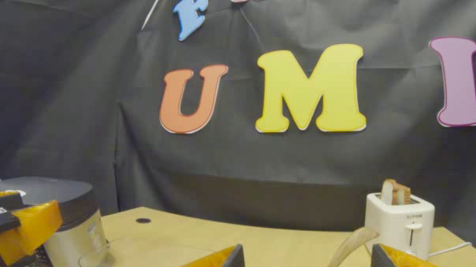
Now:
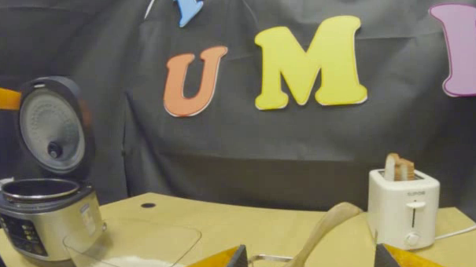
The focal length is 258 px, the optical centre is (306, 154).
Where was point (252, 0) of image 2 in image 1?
[255, 19]
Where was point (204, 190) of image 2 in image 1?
[199, 207]
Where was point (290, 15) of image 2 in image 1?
[294, 38]
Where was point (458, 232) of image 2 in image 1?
[448, 249]
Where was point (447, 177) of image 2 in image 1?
[438, 200]
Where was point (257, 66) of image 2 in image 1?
[259, 88]
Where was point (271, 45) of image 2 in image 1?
[273, 68]
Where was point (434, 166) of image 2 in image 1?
[426, 191]
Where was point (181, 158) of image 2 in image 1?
[176, 174]
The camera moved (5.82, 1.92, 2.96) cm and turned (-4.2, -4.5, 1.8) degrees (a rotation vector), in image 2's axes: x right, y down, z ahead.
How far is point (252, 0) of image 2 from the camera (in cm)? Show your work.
In image 1: (255, 19)
Lens distortion: too large to triangulate
Estimated depth ≈ 82.3 cm
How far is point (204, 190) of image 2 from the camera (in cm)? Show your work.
In image 1: (199, 207)
Lens distortion: too large to triangulate
Estimated depth ≈ 89.3 cm
